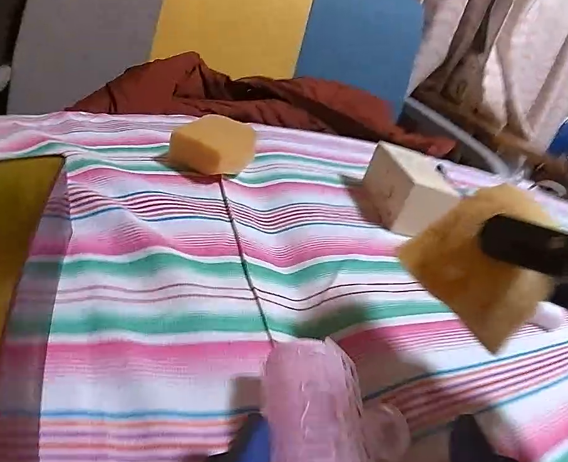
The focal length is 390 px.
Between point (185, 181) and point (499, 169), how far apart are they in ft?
2.523

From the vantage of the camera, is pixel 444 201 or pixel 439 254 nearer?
pixel 439 254

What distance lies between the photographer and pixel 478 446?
3.05 inches

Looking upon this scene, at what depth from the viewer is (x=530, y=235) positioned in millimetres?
113

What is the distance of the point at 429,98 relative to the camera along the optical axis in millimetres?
1280

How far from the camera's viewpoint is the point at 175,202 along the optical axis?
27.4cm

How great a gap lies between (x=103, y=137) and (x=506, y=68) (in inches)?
55.33

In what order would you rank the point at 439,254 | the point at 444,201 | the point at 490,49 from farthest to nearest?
the point at 490,49 > the point at 444,201 > the point at 439,254

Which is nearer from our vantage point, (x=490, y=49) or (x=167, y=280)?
(x=167, y=280)

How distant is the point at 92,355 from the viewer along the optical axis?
15.8cm

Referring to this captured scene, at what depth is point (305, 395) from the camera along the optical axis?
0.406 feet

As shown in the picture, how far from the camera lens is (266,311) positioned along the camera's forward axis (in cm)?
20.5

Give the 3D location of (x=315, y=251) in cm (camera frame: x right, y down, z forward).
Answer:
(2.2, 1.4, 26.7)

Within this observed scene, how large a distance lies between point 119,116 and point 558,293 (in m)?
0.461

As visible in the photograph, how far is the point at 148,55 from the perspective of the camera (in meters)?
0.844

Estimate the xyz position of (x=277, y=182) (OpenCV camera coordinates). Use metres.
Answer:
(-0.007, -0.044, 0.349)

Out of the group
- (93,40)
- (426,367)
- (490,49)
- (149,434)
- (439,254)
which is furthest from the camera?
(490,49)

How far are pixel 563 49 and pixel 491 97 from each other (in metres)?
0.624

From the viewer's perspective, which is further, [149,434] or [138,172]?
[138,172]

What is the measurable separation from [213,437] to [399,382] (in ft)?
0.324

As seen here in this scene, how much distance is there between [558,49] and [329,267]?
1741 millimetres

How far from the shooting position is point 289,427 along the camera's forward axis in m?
0.114

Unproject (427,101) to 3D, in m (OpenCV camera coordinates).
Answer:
(0.491, -0.494, 1.285)
